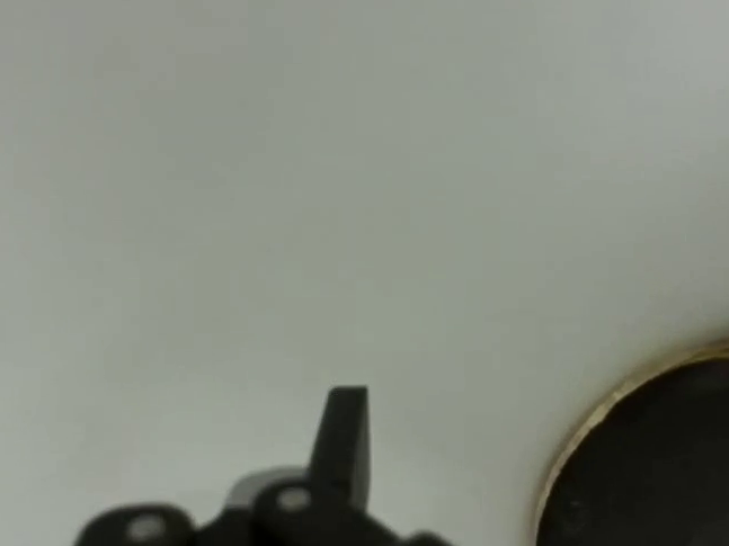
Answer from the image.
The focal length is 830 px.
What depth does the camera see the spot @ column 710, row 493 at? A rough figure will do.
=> Estimated at 0.31 meters.
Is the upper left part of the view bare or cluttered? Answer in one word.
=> Bare
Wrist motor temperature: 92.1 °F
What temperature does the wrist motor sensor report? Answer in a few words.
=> 92.1 °F
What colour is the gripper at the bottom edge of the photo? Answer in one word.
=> Black
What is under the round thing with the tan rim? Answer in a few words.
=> A pale grey surface
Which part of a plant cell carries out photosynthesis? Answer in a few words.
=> The chloroplast
